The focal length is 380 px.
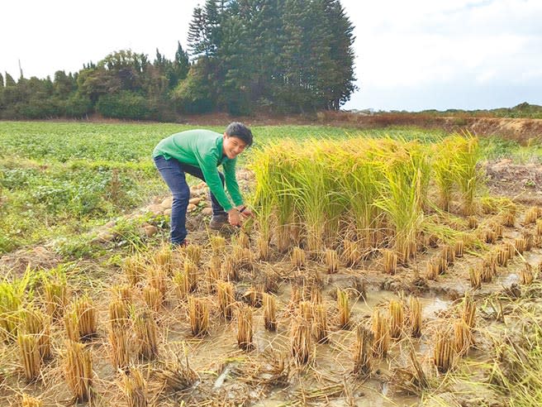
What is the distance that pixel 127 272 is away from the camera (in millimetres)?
3010

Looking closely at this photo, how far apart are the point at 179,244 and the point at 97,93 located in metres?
34.7

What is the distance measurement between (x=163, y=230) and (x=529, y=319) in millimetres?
3385

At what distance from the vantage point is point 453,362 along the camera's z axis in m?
1.95

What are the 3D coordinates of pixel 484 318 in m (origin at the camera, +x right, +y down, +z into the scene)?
(1.36, 0.73, 2.45)

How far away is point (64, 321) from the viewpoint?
2.24 metres

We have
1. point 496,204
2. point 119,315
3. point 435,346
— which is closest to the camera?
point 435,346

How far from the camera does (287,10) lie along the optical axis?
34.8 m

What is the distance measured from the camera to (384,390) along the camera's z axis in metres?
1.86

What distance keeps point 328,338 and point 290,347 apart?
0.92ft

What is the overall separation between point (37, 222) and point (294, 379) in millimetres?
3965

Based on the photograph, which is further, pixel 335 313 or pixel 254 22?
pixel 254 22

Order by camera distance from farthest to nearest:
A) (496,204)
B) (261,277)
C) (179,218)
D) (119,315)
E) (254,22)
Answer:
(254,22), (496,204), (179,218), (261,277), (119,315)

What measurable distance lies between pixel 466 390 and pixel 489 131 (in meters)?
20.8

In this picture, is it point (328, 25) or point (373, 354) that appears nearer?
point (373, 354)

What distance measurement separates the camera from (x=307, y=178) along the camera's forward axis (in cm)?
360

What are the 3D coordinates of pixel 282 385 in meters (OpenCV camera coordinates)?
(0.06, 0.90, 1.90)

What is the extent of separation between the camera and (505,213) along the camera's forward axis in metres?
4.55

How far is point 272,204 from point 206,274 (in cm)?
101

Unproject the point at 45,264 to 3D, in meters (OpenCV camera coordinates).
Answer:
(-1.96, 0.53, 3.34)

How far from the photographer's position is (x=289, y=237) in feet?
12.6

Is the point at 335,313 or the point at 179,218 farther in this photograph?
the point at 179,218

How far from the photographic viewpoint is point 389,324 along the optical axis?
2229mm
